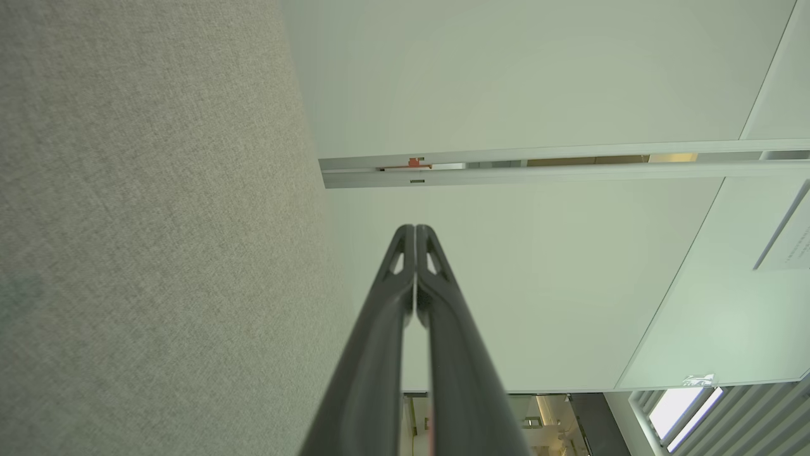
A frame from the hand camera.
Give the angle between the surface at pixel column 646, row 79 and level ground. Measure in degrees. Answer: approximately 88 deg
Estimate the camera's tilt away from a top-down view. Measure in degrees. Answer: approximately 84 deg
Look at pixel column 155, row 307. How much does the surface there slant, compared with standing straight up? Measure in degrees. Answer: approximately 90 deg
